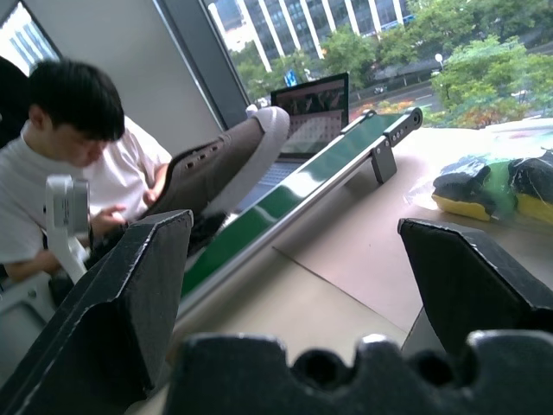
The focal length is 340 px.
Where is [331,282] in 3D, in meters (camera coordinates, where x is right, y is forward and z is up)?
(0.073, 0.424, -0.094)

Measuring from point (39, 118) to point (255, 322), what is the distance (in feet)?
2.422

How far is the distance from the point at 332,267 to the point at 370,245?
0.192 feet

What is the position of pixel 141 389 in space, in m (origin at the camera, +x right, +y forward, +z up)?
(-0.027, 0.068, -0.037)

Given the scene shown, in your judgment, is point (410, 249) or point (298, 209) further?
point (298, 209)

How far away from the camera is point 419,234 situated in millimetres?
95

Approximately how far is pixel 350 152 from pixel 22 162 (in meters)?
0.812

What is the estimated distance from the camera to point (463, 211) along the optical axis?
15.79 inches

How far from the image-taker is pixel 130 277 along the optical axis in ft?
0.203

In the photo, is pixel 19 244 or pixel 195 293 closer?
pixel 195 293

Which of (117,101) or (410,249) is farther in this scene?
(117,101)

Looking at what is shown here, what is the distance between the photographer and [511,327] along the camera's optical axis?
0.061 m

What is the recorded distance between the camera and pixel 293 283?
0.449 metres

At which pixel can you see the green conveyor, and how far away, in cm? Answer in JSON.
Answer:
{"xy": [285, 204], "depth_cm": 48.3}

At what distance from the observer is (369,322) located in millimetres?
359

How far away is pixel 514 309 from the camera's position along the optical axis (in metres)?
0.061

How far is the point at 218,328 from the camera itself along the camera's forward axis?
17.09 inches

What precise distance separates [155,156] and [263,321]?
0.782 meters
